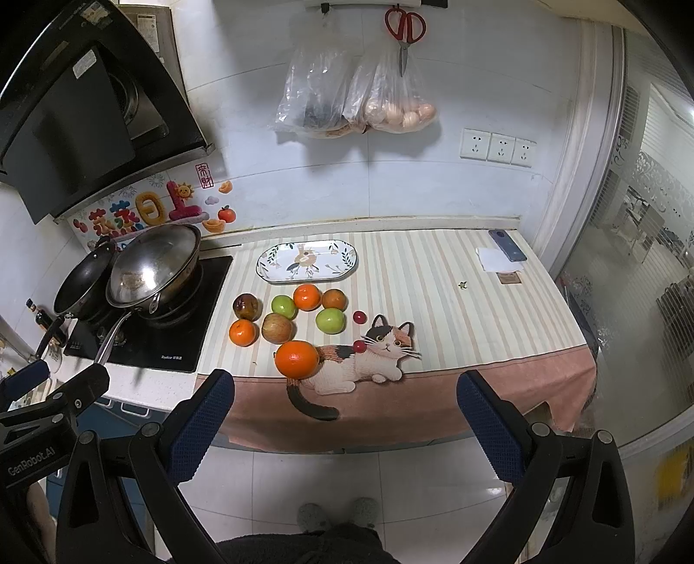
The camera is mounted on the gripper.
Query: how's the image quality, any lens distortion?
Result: wide-angle distortion, fairly clear
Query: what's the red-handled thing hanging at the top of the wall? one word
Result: scissors
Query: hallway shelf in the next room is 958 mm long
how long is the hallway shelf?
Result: The hallway shelf is 958 mm long.
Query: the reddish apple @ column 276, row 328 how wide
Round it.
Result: 3 inches wide.
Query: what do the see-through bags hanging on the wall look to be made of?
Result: They look like thin clear plastic.
